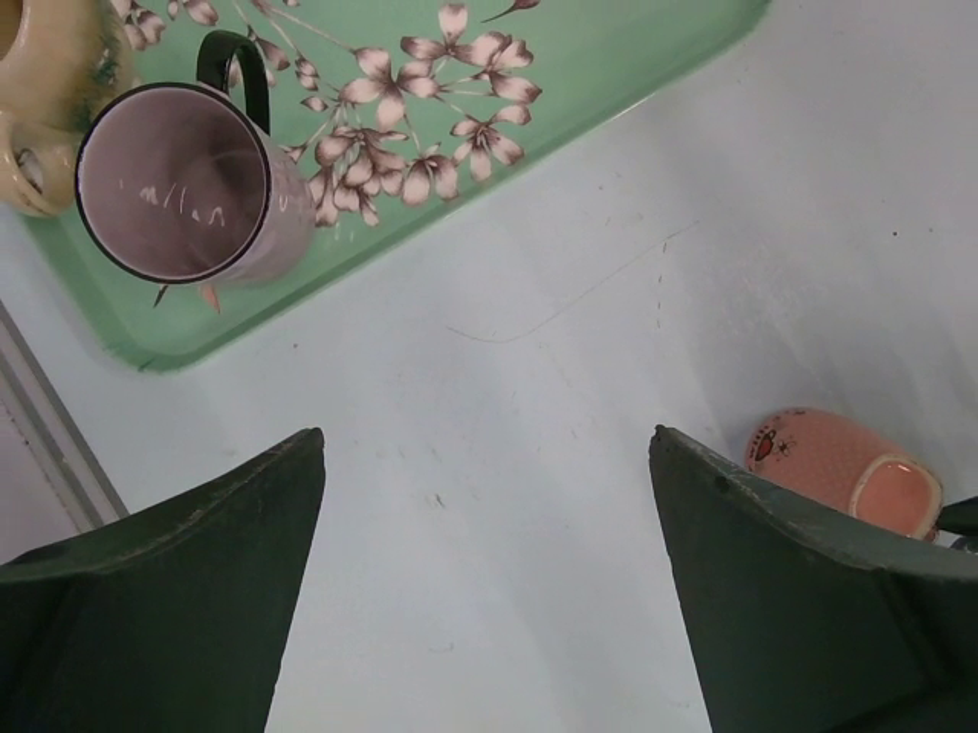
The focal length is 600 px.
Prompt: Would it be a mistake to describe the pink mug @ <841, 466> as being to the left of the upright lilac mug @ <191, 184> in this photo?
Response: yes

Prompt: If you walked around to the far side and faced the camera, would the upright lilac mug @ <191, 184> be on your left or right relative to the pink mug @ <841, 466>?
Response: right

